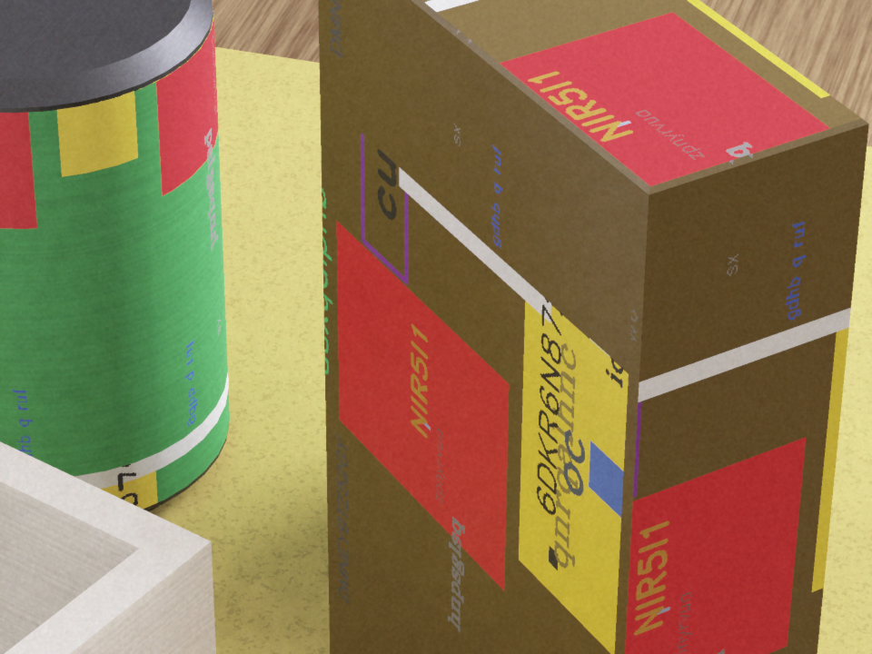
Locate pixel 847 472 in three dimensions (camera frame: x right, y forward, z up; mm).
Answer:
(89, 675, -32)

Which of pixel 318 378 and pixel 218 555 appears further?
pixel 318 378

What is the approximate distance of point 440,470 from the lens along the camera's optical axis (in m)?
0.54

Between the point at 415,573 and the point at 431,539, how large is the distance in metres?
0.01

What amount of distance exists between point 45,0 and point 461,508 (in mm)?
151

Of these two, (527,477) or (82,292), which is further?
(82,292)

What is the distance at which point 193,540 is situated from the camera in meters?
0.46

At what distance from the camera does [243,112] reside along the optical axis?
0.80m

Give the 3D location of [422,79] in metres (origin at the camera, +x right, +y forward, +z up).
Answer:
(-0.002, 0.503, 0.040)

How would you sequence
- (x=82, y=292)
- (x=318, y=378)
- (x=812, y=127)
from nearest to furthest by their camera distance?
(x=812, y=127) < (x=82, y=292) < (x=318, y=378)

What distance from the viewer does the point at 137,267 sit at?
62.2cm

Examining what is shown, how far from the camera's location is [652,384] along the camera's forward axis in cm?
47.1

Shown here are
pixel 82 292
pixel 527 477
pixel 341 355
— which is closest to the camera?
pixel 527 477

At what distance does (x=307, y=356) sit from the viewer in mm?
710

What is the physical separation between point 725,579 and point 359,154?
0.317 ft

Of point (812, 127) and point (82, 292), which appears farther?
point (82, 292)

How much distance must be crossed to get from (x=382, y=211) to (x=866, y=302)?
0.747 feet

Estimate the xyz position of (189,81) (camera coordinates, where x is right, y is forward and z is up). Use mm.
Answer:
(-48, 613, 48)

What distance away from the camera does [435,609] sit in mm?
560

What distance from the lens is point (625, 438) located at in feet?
1.57

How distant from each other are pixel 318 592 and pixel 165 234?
0.08m

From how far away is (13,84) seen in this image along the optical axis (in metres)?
0.59
